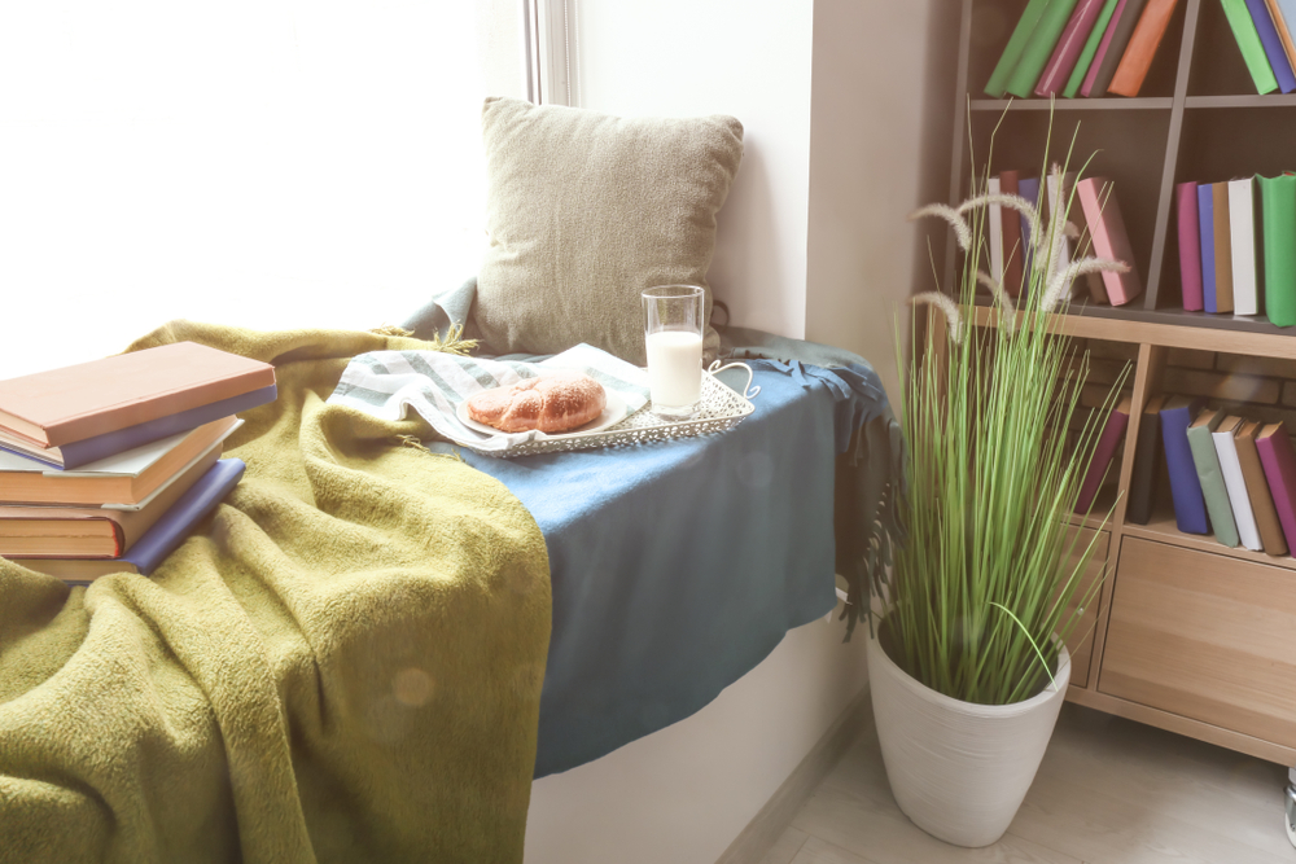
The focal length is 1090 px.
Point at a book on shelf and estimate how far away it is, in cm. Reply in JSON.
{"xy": [1243, 248], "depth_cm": 161.2}
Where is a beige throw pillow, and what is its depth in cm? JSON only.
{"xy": [595, 222], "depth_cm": 153.8}
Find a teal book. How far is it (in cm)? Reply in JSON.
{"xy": [1212, 474], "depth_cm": 168.4}
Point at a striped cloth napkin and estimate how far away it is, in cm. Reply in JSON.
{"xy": [468, 378], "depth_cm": 134.7}
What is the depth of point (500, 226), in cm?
160.6
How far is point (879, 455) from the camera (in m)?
1.60
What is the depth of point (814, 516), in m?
1.50
